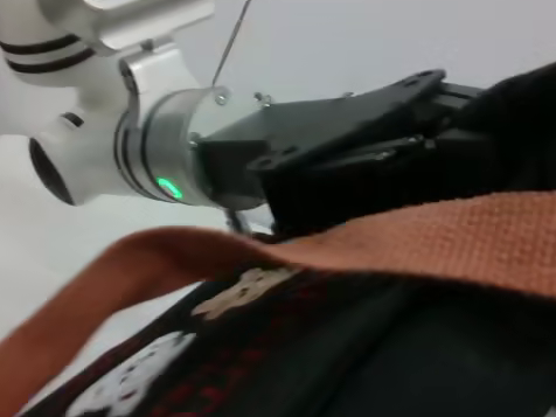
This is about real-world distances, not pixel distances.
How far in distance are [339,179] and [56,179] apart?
26.9 centimetres

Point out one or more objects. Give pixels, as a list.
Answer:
- black fabric (388, 383)

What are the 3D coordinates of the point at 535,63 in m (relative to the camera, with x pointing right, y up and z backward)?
(0.281, 0.158, -0.779)

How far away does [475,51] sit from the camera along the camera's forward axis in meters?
0.775

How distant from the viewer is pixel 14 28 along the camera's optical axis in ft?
1.168

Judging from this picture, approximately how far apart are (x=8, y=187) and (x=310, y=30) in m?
0.349

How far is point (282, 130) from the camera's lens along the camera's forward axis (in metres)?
0.251

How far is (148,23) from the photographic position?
0.320 meters

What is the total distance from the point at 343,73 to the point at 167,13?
48.1 cm

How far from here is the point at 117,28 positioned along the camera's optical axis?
312mm

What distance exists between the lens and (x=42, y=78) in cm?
38.0

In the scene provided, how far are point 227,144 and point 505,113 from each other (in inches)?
4.60

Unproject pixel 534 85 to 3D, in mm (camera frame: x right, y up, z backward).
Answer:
(62, 29, -171)

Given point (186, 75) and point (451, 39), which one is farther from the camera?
point (451, 39)

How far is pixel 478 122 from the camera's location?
0.185m

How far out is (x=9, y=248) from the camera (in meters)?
0.590

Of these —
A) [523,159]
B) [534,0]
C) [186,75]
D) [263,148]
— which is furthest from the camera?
[534,0]

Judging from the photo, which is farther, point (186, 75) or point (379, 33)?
point (379, 33)
